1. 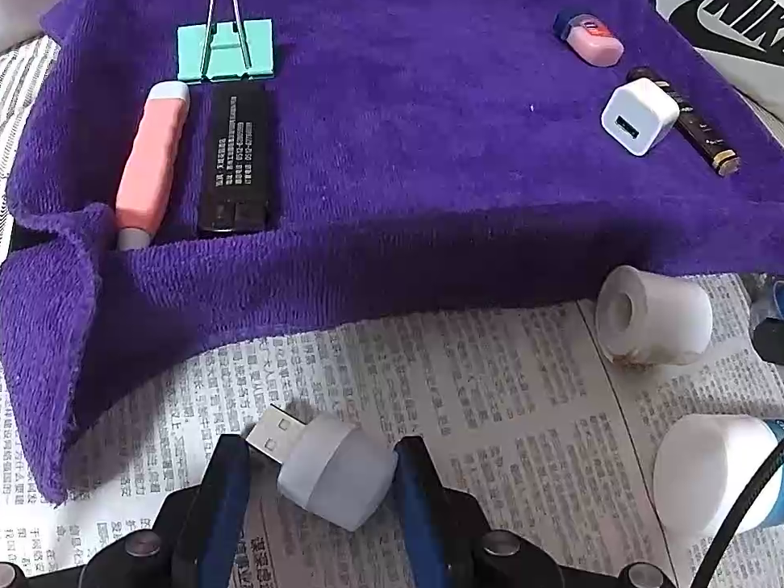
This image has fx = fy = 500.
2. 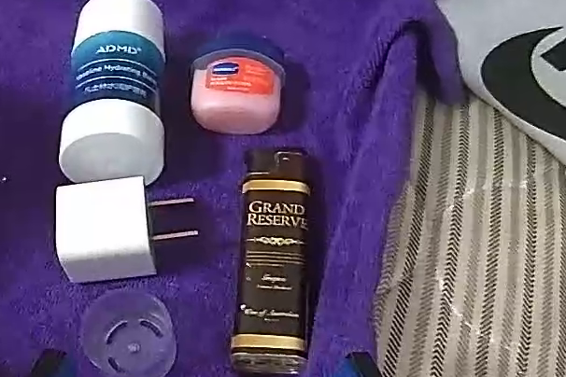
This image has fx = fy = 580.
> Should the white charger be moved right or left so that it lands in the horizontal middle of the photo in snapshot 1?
Left.
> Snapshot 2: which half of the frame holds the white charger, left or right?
Left.
